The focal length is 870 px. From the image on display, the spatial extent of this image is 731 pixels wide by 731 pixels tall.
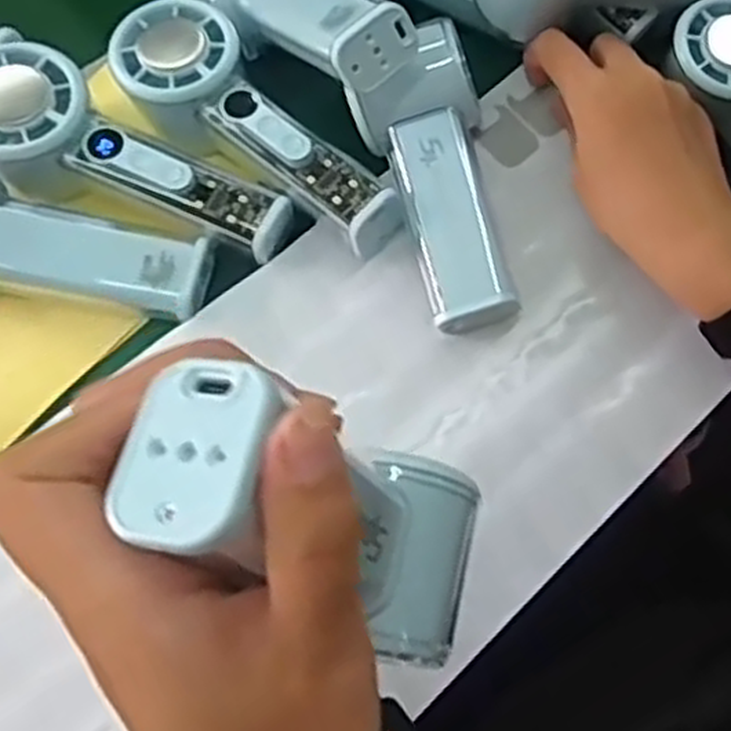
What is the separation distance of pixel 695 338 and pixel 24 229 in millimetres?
309

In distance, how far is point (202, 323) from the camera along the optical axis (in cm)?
42.3

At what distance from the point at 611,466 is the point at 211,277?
21.5cm

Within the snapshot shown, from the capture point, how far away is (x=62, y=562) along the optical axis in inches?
7.93

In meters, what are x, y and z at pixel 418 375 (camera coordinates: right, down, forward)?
(0.026, 0.003, 0.410)

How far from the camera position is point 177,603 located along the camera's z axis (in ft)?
0.65

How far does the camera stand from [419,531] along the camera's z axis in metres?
0.29

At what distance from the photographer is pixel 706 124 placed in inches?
15.03

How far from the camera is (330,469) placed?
0.20 m

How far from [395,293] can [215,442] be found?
23.3cm

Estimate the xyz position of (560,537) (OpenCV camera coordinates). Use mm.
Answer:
(88, 74, 389)

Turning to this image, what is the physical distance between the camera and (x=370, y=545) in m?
0.27

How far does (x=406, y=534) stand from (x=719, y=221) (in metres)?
0.19

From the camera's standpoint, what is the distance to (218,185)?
1.381 feet

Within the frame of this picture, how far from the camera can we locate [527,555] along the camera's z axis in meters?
0.39

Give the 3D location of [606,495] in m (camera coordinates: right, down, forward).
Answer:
(0.110, 0.058, 0.392)

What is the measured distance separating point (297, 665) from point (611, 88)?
27.8 centimetres

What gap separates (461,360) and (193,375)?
221 millimetres
